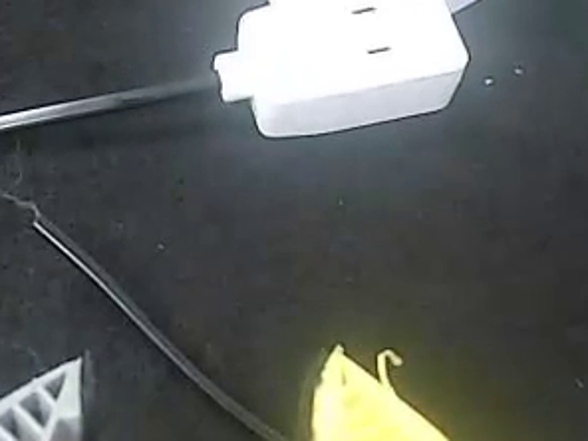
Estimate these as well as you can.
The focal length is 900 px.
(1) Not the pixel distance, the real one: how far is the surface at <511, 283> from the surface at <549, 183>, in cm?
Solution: 3 cm.
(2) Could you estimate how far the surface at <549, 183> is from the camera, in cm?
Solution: 23 cm.
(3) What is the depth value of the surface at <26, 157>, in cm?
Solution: 21 cm.
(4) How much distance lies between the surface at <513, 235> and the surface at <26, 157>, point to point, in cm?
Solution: 12 cm.
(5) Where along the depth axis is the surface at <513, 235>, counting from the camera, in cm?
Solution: 22 cm.
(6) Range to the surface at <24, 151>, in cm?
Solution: 21 cm.
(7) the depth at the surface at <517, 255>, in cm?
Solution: 22 cm.
